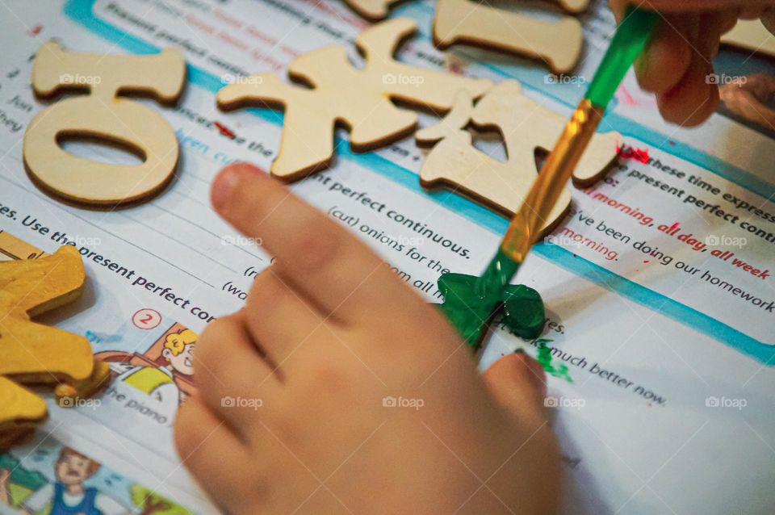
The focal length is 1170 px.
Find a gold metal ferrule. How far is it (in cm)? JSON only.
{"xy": [550, 181], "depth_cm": 24.2}
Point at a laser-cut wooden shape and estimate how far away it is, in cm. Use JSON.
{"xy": [348, 98], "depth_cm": 29.3}
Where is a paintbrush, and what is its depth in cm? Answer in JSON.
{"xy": [542, 198], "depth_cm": 24.4}
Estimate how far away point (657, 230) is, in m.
0.274
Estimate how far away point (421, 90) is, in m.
0.297
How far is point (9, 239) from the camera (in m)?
0.259
